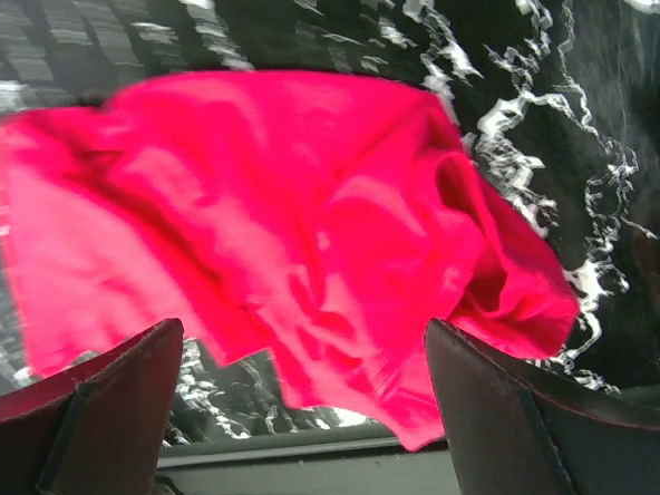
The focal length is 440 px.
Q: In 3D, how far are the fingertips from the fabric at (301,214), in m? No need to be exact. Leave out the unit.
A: 0.14
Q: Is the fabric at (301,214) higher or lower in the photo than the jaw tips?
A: higher
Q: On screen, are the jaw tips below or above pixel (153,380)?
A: above
